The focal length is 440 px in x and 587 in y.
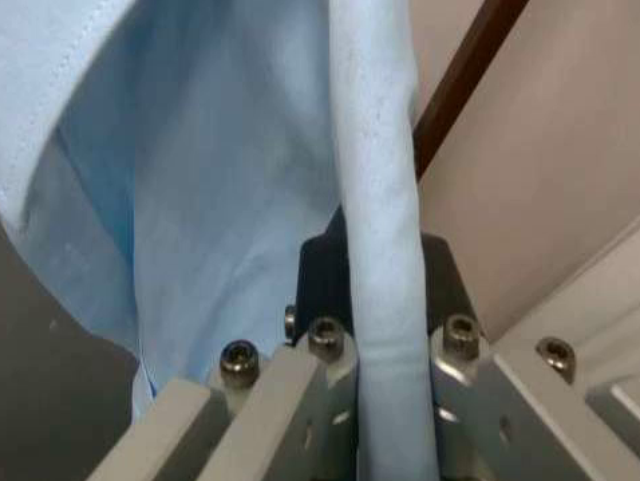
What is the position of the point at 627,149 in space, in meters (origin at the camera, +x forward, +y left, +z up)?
(0.756, -0.545, 0.121)

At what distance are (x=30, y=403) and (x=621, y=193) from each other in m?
1.038

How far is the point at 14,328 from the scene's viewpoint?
0.682m

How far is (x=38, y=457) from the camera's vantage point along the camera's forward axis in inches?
24.08

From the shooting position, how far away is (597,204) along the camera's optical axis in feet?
2.722

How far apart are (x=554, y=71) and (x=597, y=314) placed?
1.114ft

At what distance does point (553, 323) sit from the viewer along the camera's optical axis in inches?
33.89

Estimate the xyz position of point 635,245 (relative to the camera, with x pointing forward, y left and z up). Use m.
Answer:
(0.746, -0.550, -0.007)

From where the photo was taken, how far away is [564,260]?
0.928 metres

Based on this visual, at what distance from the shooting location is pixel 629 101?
2.323 feet

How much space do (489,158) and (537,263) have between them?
0.815 ft

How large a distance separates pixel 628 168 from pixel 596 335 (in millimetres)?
236

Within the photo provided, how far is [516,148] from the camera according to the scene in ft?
2.650

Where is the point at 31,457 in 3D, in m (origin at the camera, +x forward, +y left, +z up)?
(0.609, 0.404, -0.228)

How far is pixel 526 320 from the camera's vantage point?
931mm

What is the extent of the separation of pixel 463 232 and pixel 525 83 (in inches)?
11.43

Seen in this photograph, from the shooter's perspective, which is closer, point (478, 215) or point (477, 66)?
point (477, 66)

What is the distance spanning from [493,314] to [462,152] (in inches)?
15.32

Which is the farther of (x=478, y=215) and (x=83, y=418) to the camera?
(x=478, y=215)

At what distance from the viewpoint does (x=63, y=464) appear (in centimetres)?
62.0
